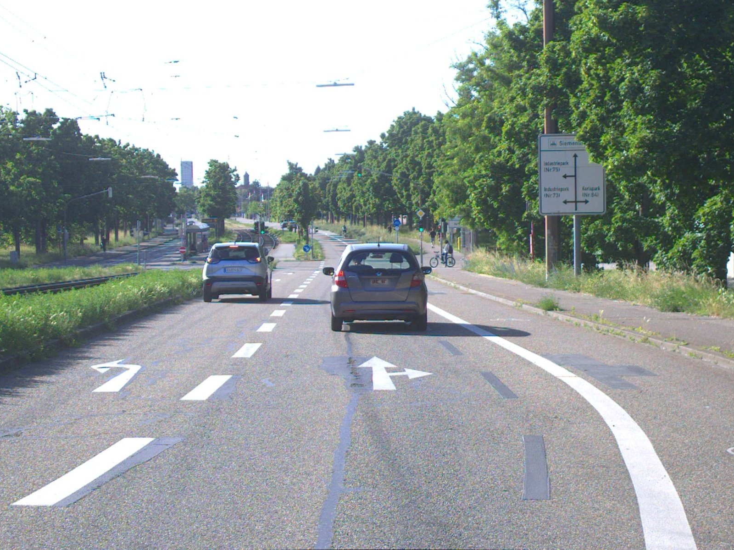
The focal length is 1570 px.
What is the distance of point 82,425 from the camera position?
13207 mm

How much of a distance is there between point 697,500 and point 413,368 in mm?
9341

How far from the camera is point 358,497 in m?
9.49

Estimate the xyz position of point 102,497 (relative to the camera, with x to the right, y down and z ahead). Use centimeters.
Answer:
(-160, 134, 953)

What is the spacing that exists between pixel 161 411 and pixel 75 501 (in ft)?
15.3

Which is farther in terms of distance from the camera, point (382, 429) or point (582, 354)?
point (582, 354)

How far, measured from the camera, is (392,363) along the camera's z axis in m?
19.4

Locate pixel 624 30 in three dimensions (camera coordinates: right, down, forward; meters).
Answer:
(4.85, -4.60, 29.62)

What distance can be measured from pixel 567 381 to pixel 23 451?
6924 millimetres

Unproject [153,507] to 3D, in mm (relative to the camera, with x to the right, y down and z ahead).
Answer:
(-1249, 1354, 9244)

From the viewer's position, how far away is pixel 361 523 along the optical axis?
8685 millimetres

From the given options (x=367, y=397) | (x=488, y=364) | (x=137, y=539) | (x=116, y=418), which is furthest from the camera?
(x=488, y=364)

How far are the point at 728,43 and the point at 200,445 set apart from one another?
839 inches

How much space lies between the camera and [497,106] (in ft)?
239

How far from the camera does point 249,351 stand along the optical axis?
21.4m

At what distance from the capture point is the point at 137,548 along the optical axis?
317 inches

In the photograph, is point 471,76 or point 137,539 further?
point 471,76

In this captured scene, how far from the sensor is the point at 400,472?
34.4 ft

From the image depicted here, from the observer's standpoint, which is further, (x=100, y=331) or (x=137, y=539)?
(x=100, y=331)

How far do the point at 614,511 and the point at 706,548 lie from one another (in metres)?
1.14

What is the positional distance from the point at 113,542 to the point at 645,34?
23463 mm

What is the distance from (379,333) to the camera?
2481 centimetres

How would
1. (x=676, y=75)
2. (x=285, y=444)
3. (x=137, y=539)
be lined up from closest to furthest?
(x=137, y=539), (x=285, y=444), (x=676, y=75)
